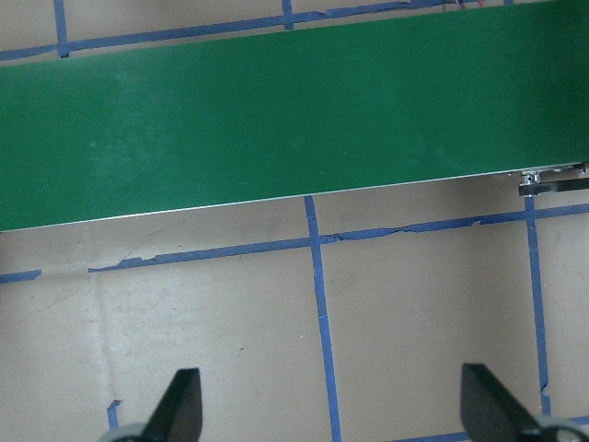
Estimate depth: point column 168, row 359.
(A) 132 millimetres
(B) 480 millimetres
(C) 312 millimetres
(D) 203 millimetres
B
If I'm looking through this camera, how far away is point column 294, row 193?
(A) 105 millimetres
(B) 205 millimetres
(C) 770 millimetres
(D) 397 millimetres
D
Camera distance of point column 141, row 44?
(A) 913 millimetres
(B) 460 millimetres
B
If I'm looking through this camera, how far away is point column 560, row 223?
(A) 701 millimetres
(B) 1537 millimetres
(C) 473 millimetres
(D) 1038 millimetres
C
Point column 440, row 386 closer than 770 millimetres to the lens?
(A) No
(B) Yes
B
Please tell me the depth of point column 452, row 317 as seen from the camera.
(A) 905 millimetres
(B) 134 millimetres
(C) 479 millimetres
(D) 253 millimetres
C
